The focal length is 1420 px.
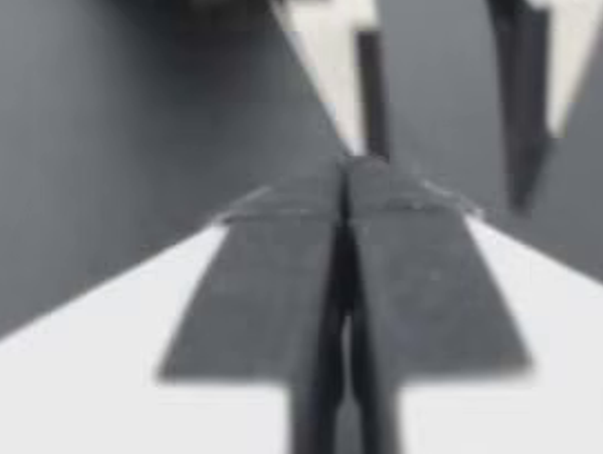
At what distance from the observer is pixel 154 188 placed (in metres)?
0.56

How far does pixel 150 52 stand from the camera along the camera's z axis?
24.63 inches

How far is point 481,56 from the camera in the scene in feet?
2.10

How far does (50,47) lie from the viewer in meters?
0.62

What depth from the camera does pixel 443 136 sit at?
1.940 feet

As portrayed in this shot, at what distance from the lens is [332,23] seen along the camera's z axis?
0.36 m

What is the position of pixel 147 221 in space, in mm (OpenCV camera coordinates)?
(-58, -2, 540)

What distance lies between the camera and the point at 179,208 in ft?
1.79

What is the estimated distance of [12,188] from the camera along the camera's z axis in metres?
0.55

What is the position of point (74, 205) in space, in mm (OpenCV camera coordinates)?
(-86, -8, 545)

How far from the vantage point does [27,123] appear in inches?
22.88
